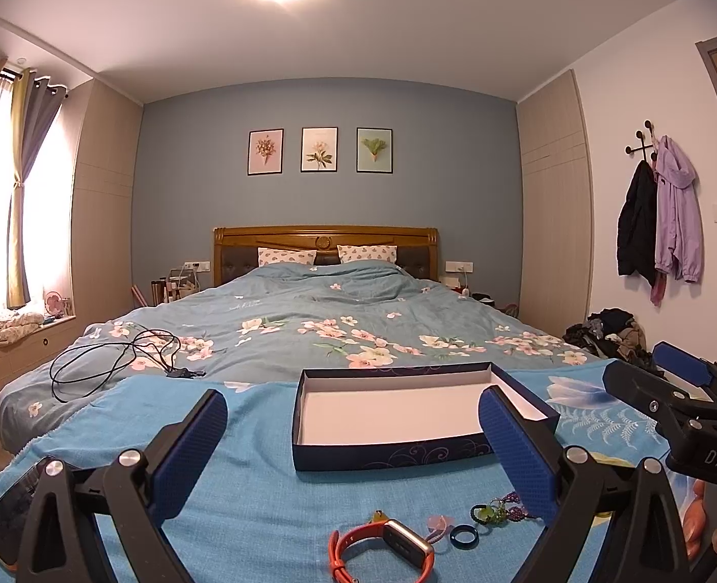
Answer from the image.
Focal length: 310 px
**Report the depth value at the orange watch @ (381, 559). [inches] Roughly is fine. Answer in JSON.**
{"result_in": 6}

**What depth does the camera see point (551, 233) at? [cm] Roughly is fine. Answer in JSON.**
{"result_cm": 213}

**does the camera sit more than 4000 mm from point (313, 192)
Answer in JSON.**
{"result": false}

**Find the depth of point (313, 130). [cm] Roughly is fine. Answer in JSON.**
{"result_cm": 233}

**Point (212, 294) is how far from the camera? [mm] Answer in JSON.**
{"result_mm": 1585}

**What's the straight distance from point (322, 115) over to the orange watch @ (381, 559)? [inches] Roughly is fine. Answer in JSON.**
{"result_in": 108}

